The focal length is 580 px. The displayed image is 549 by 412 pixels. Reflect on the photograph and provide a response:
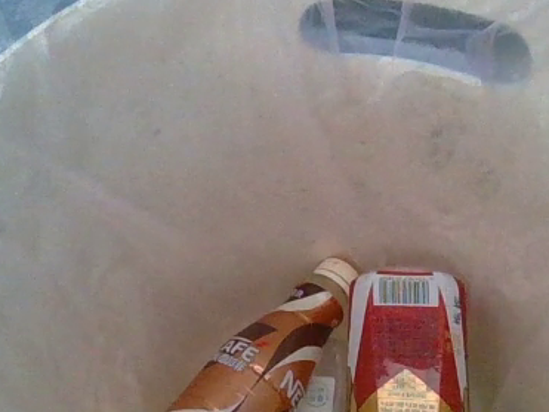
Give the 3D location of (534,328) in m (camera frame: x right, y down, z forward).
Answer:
(0.127, 0.060, 0.278)

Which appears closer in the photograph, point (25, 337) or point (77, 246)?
point (25, 337)

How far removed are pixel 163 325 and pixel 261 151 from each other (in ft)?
0.397

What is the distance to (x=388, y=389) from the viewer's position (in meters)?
0.294

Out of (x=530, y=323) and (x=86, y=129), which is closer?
(x=86, y=129)

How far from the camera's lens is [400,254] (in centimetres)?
33.8

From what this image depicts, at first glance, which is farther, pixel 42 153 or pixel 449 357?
pixel 449 357

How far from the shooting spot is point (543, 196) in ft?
0.800

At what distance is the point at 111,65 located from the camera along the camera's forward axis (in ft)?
0.741

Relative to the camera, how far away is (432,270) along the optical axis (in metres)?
0.327

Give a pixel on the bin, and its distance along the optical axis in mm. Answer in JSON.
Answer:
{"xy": [91, 203], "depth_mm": 256}

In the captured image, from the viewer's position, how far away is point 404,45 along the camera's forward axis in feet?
0.785

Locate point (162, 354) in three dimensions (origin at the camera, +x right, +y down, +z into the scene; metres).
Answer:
(-0.068, 0.090, 0.341)

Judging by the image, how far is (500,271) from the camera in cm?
29.9

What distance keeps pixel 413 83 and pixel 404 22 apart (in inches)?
1.17

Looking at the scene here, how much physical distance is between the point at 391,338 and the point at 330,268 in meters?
0.065

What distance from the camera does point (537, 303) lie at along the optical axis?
27.4 cm

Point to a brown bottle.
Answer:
[246,390]

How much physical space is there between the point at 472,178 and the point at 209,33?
0.445 feet
